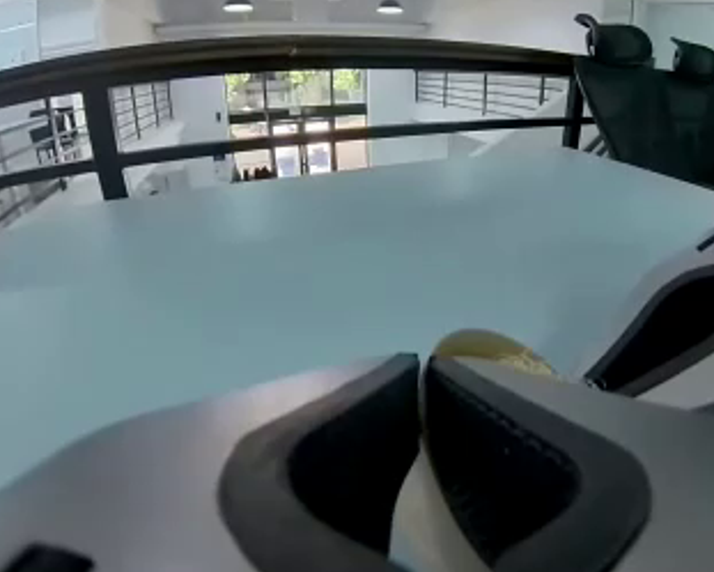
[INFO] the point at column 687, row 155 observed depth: 0.748 m
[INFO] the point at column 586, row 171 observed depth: 0.542 m
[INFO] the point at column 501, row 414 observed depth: 0.078 m
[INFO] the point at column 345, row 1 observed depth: 4.625 m
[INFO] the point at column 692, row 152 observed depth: 0.755 m
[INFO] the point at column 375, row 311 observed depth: 0.280 m
